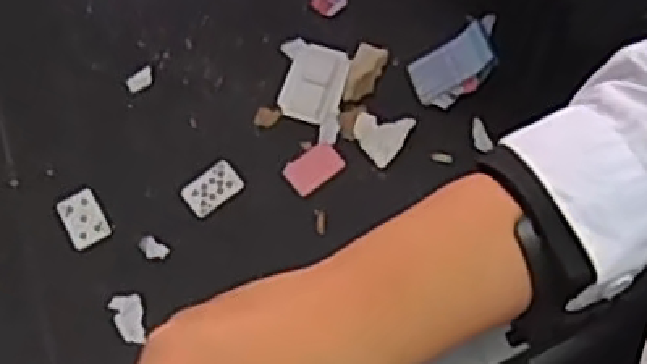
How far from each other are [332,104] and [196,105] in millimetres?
210

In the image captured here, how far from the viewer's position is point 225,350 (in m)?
0.338

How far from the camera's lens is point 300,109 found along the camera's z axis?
1466mm

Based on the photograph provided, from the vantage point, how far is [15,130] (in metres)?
1.483

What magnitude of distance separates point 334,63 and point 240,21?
0.548 feet

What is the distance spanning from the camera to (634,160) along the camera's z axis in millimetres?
336

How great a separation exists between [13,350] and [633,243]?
117.4cm

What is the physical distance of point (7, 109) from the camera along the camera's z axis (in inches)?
58.86

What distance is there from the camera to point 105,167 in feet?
4.771

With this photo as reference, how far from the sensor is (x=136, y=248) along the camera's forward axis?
4.607 feet

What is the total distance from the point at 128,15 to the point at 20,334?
1.739 ft

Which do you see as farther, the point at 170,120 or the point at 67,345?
the point at 170,120

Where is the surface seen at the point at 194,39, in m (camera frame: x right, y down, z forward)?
(-0.200, -0.222, 1.522)

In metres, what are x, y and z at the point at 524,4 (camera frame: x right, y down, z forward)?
(0.310, -0.273, 1.489)

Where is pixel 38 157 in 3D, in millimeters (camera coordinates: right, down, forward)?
(-427, -36, 1462)

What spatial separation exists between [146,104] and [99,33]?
15.2cm

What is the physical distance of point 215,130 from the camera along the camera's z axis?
4.830 ft

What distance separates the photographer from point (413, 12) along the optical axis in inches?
59.47

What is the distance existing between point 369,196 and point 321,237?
92 millimetres
